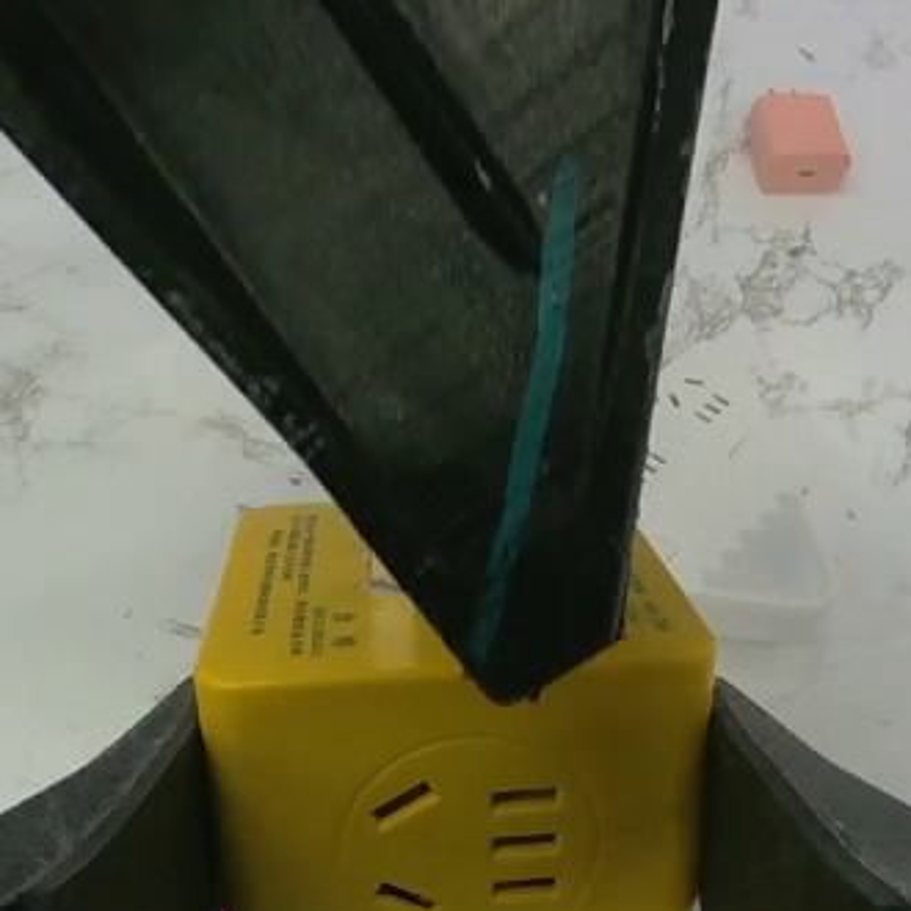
Q1. Moving the pink block at (796, 131) which way, left or right, would make it less off-centre in the picture? Answer in JSON.
A1. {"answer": "left"}

Q2. If a scanner swept across the photo starting from its left edge, which would it reach first, the yellow block at (459, 870) or the pink block at (796, 131)? Answer in JSON.
A2. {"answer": "the yellow block"}

Q3. If someone said the pink block at (796, 131) is farther from the camera than the yellow block at (459, 870), would they be wrong or right? Answer in JSON.
A3. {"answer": "right"}

